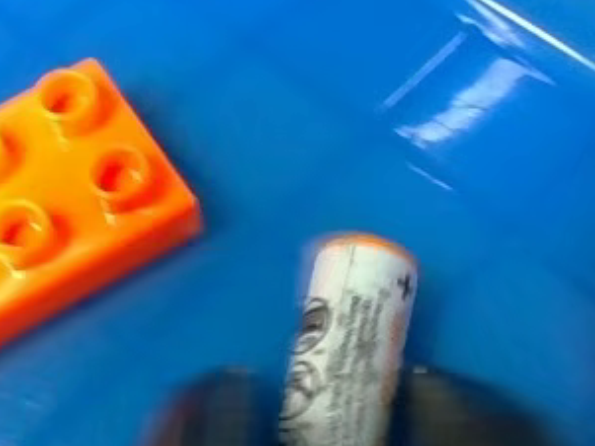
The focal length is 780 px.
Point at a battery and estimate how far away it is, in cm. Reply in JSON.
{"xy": [340, 401], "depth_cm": 9.7}
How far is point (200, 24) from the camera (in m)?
0.131
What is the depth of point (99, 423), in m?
0.108
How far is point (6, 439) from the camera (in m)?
0.108
